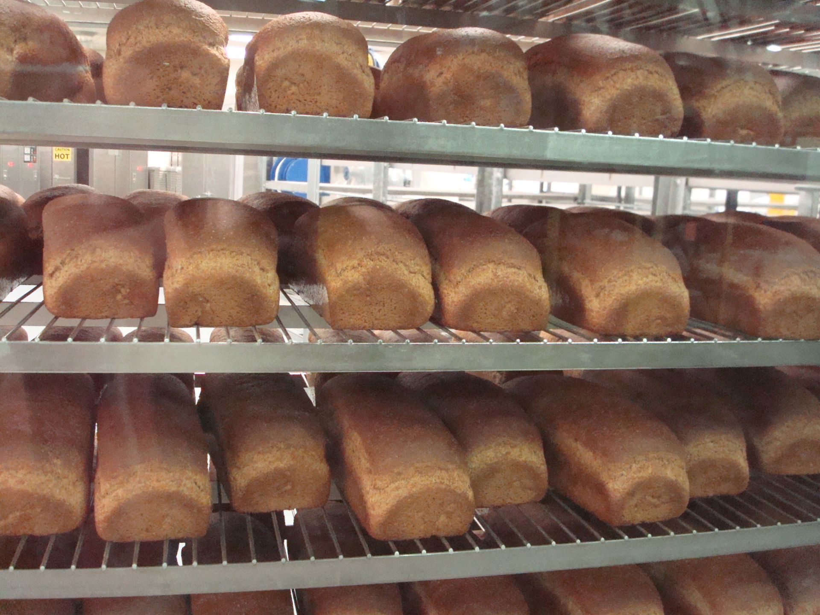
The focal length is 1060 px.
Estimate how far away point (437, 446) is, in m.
0.829
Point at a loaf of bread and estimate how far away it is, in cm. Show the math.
Position in the image: (605, 272)
Opposite edges: (499, 208), (686, 325)
Apparent span = √((686 - 499)² + (325 - 208)²) = 221 px
Actual span ≈ 18.0 cm
Distance from the camera = focal length · actual span / apparent span = 1060 · 18.0 / 221 = 86.3 cm
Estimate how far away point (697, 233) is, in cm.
95.0
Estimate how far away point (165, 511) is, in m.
0.782
